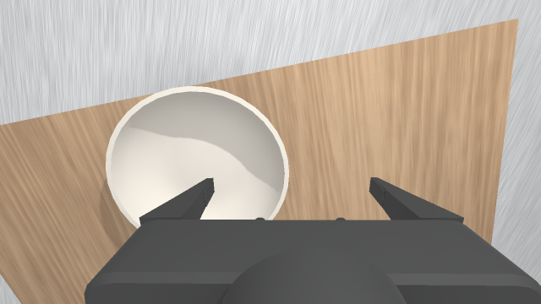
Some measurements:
forward distance from the gripper tips along the gripper's pointing direction to the bowl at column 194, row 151 (inches) = 0.7
forward distance from the gripper tips along the gripper's pointing direction to the point at column 80, row 214 (inches) = 0.5
forward distance from the gripper tips along the gripper's pointing direction to the point at column 268, row 66 (inches) = 1.1
